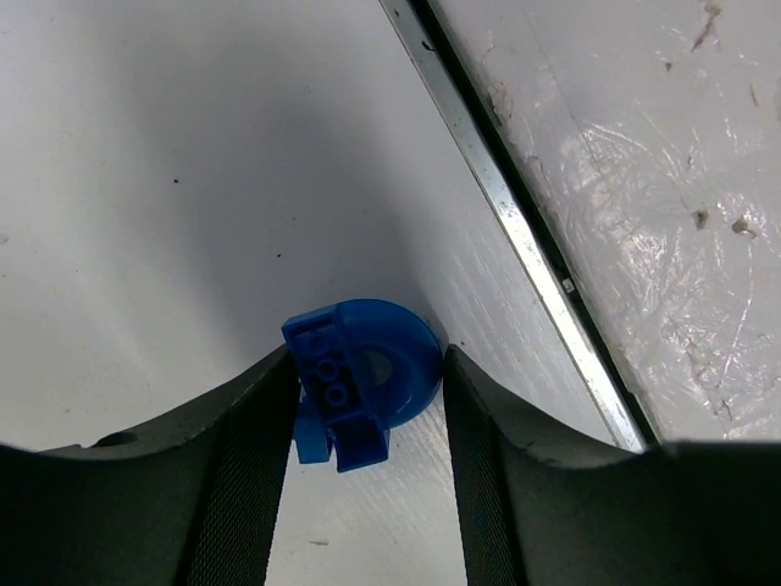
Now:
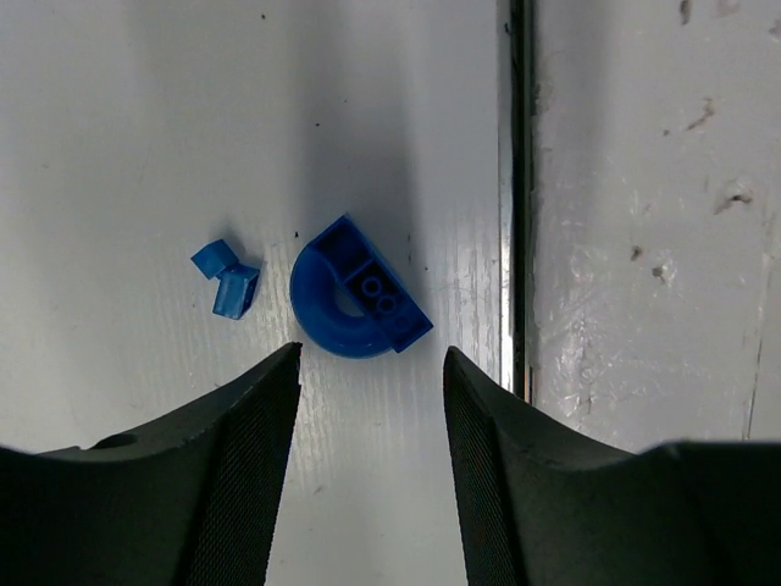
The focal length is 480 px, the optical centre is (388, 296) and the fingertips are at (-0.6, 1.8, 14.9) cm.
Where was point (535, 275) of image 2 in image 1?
[589, 296]
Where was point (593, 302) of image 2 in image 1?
[674, 296]
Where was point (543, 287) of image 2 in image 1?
[604, 305]
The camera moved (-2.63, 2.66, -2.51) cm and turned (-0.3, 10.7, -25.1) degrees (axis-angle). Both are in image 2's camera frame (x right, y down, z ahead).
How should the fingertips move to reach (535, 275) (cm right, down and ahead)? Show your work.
Match in image 1: (589, 296)
Lens distortion: small
Corrected for the turn = (589, 296) rotated by (0.3, -10.7, 25.1) degrees = (476, 355)
Parallax in y = 355 - 275 = 80 px
Pixels from centre = 355 - 296 = 59 px
Depth = (focal length * move down - pixels from centre * move ahead) / parallax = (480 * 2.66 - 59 * (-2.51)) / 80 = (1276.8 - (-148.09)) / 80 = 1424.89 / 80 = 17.8 cm
Right of the camera = (x - centre x) * depth / focal length = (535 - 388) * 17.8 / 480 = 5.5 cm
Down from the camera = (y - centre y) * depth / focal length = (275 - 296) * 17.8 / 480 = -0.8 cm
Offset = (right, down, depth) - fingertips = (5.5, -0.8, 17.8) - (-0.6, 1.8, 14.9) = (6.1, -2.6, 2.9) cm
Would the fingertips close on that exact spot? no
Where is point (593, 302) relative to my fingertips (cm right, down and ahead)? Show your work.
Match in image 1: (674, 296)
Lens distortion: small
Corrected for the turn = (674, 296) rotated by (0.3, -10.7, 25.1) degrees = (542, 387)
Parallax in y = 387 - 302 = 85 px
Pixels from centre = 387 - 296 = 91 px
Depth = (focal length * move down - pixels from centre * move ahead) / parallax = (480 * 2.66 - 91 * (-2.51)) / 85 = (1276.8 - (-228.41)) / 85 = 1505.21 / 85 = 17.7 cm
Right of the camera = (x - centre x) * depth / focal length = (593 - 388) * 17.7 / 480 = 7.6 cm
Down from the camera = (y - centre y) * depth / focal length = (302 - 296) * 17.7 / 480 = 0.2 cm
Offset = (right, down, depth) - fingertips = (7.6, 0.2, 17.7) - (-0.6, 1.8, 14.9) = (8.2, -1.6, 2.8) cm
Would the fingertips close on that exact spot? no
